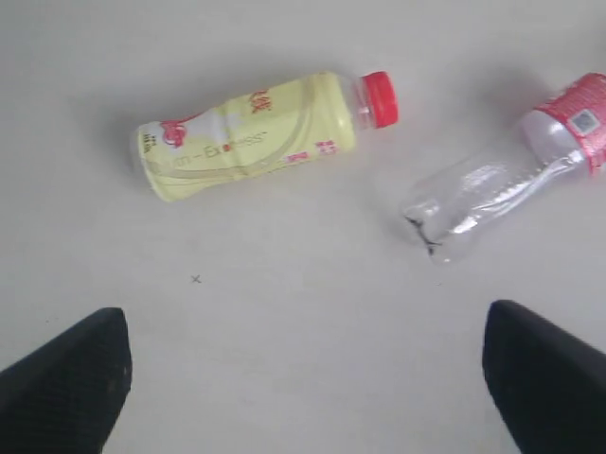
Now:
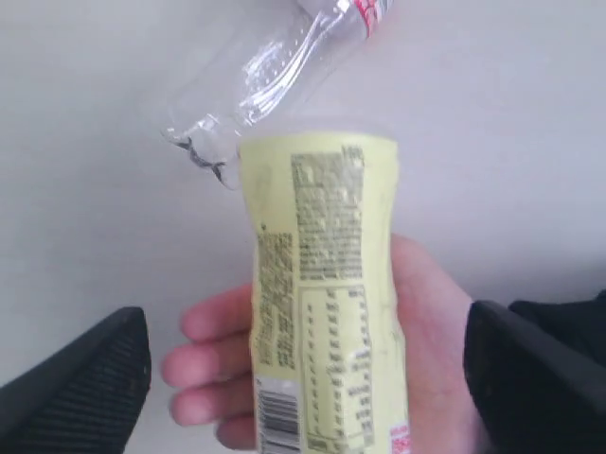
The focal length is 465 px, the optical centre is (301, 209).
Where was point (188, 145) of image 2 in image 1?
[420, 225]
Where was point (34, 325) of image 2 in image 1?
[245, 312]
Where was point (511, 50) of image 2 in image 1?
out of view
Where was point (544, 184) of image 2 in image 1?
out of view
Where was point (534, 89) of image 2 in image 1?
out of view
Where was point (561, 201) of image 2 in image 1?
out of view
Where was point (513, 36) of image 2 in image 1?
out of view
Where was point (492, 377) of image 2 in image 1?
on the gripper
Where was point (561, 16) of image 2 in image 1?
out of view
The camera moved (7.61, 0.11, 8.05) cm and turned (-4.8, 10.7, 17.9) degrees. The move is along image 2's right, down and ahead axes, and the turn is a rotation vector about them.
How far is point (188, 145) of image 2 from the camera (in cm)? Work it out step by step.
Match in image 1: (420, 225)
Lens distortion: small
Corrected for the turn = (420, 225) rotated by (4.8, -10.7, -17.9) degrees = (325, 163)
Shift in x = 325 − 188 = 137 px
Pixels from centre = 325 − 301 = 24 px
Depth = (focal length × move right − pixels from centre × move ahead) ÷ shift = (465 × 7.61 − 24 × 8.05) ÷ 137 = (3538.65 − 193.2) ÷ 137 = 3345.45 ÷ 137 = 24.4 cm
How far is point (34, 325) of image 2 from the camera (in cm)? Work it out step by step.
Match in image 1: (245, 312)
Lens distortion: small
Corrected for the turn = (245, 312) rotated by (4.8, -10.7, -17.9) degrees = (187, 301)
Shift in x = 187 − 34 = 153 px
Pixels from centre = 187 − 301 = -114 px
Depth = (focal length × move right − pixels from centre × move ahead) ÷ shift = (465 × 7.61 − (-114) × 8.05) ÷ 153 = (3538.65 − (-917.7)) ÷ 153 = 4456.35 ÷ 153 = 29.1 cm
